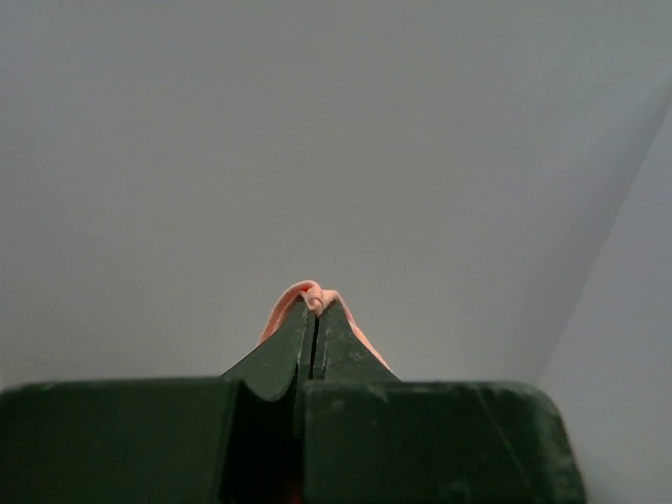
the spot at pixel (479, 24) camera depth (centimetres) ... 60
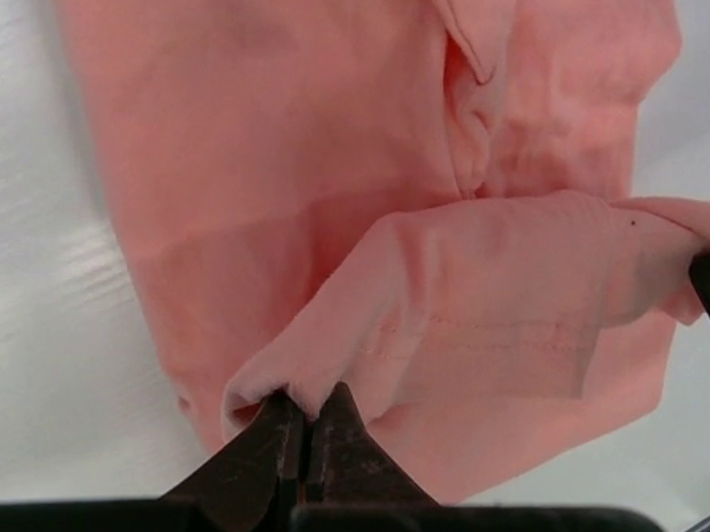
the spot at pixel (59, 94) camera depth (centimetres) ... 16
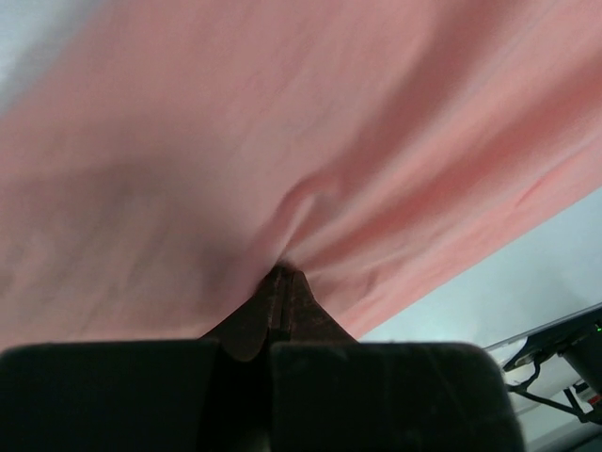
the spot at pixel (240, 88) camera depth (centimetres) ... 9
